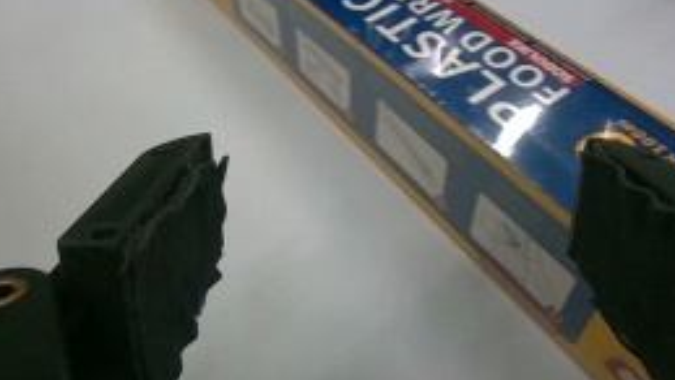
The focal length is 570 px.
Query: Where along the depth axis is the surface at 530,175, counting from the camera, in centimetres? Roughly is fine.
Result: 15 centimetres
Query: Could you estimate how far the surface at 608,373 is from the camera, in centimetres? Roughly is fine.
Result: 16 centimetres
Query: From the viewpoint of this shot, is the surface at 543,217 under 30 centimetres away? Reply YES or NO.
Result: YES
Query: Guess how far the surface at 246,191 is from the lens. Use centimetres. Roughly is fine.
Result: 22 centimetres
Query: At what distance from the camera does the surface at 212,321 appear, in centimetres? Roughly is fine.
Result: 19 centimetres
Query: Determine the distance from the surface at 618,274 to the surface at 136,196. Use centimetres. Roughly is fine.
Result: 8 centimetres
